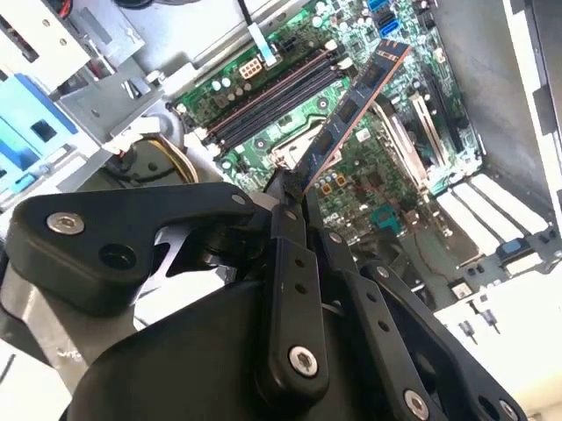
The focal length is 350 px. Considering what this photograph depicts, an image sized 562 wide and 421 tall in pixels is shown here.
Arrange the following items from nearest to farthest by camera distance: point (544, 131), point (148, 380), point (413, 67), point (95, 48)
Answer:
point (148, 380)
point (544, 131)
point (95, 48)
point (413, 67)

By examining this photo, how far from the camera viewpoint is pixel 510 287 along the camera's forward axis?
0.887ft

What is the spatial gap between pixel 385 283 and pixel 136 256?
73 millimetres

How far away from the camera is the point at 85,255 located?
6.6 cm

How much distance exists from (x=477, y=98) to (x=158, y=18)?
30.4cm

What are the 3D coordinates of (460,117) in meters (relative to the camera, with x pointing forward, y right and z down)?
(0.354, 0.185, -0.095)

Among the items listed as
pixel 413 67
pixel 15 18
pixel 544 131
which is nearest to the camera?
pixel 15 18

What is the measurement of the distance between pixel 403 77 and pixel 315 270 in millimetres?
303

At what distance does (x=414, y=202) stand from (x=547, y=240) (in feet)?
0.435

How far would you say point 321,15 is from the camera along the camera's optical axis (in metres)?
0.305

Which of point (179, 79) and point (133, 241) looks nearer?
point (133, 241)

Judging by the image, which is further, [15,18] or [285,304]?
[15,18]

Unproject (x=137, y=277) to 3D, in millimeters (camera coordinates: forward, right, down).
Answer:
(67, -28, 13)

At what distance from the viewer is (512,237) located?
305 millimetres

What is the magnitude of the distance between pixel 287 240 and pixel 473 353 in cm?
61.4

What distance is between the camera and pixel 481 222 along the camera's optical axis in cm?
34.0

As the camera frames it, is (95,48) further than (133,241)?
Yes

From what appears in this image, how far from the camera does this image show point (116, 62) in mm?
277

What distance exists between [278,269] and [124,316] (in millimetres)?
35

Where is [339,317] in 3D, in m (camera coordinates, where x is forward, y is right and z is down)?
(0.088, 0.015, 0.027)

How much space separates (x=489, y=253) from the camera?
30.7cm

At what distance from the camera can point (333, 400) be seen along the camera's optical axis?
0.065 metres

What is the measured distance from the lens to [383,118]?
28.4 cm
